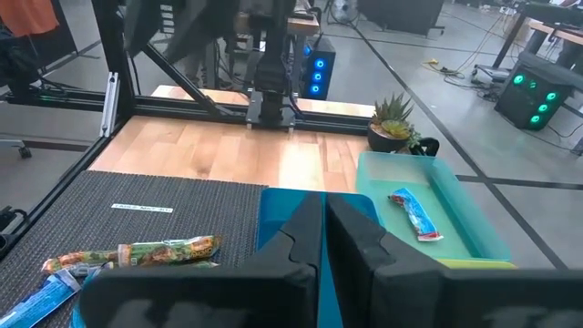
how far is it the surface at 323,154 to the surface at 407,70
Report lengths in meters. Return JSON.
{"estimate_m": 3.73}
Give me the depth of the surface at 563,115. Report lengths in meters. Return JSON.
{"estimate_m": 2.97}
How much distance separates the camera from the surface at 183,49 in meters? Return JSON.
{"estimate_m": 0.24}
